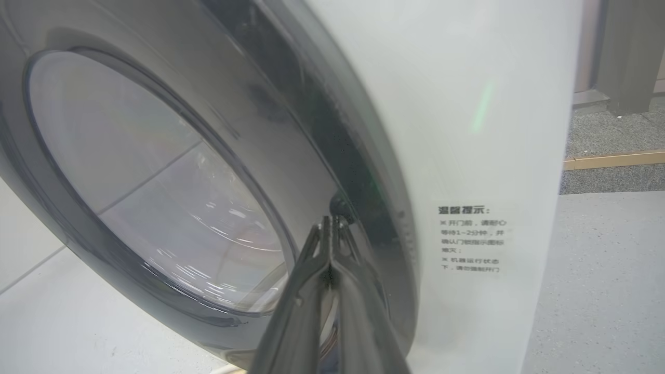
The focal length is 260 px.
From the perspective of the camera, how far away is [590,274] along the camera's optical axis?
1.748ft

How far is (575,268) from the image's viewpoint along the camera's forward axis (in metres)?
0.554

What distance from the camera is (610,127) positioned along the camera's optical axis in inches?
27.67

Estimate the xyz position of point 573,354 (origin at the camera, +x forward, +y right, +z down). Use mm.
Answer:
(428, 437, 303)

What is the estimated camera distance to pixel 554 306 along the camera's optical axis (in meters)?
0.504

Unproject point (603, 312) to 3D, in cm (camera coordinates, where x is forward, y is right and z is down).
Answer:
(46.5, 53.5, 24.9)

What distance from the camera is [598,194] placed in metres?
0.688

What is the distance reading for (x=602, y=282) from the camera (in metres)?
0.508

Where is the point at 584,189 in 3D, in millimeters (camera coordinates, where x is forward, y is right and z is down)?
(695, 725, 10)

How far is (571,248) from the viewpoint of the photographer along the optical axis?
59.7 cm

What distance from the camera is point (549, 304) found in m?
0.512

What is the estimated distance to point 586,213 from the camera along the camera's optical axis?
25.93 inches
